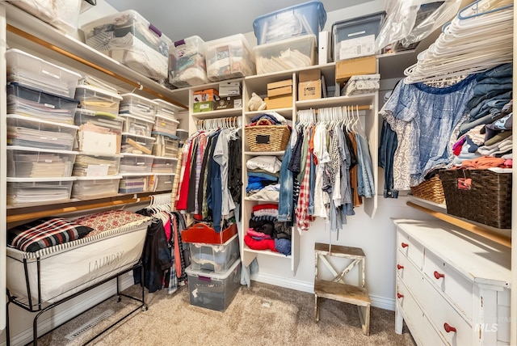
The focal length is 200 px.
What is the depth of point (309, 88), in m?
1.618
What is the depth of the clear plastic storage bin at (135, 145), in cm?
173.0
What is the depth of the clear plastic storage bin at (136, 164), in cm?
175.6
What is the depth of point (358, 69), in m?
1.429
